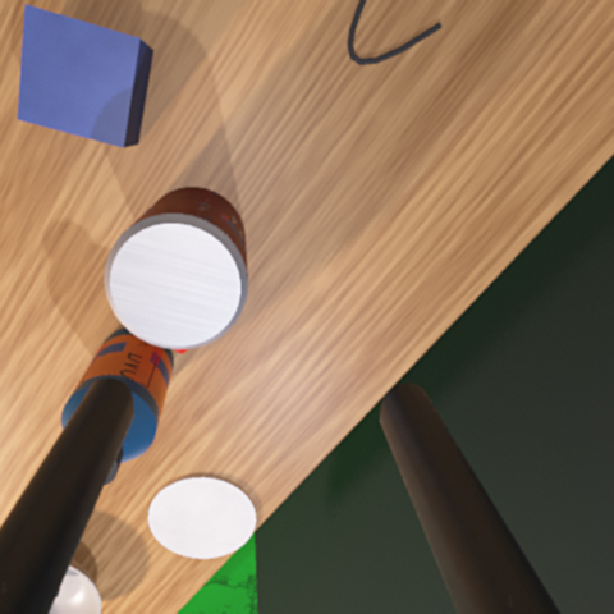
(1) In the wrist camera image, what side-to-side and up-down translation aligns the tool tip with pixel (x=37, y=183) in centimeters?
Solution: 15.4 cm to the left, 3.7 cm up
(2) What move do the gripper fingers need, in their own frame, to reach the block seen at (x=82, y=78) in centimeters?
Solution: 9.9 cm to the left, 9.9 cm up, 17.0 cm forward
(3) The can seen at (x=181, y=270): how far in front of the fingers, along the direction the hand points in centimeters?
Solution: around 10.6 cm
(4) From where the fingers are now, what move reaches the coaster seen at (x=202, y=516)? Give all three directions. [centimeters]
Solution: 5.1 cm to the left, 26.8 cm down, 21.2 cm forward
